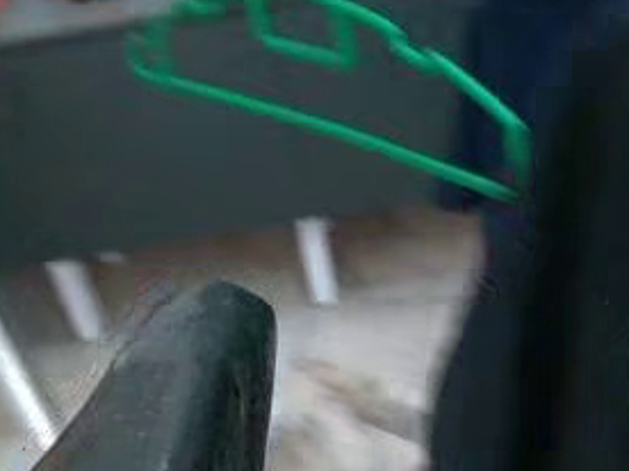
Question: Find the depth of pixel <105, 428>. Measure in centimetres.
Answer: 6.9 cm.

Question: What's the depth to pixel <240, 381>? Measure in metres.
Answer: 0.078 m.

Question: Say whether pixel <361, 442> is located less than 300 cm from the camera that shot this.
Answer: Yes.

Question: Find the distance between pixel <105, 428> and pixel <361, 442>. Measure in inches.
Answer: 47.4 in.

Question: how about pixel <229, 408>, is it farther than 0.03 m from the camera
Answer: Yes.

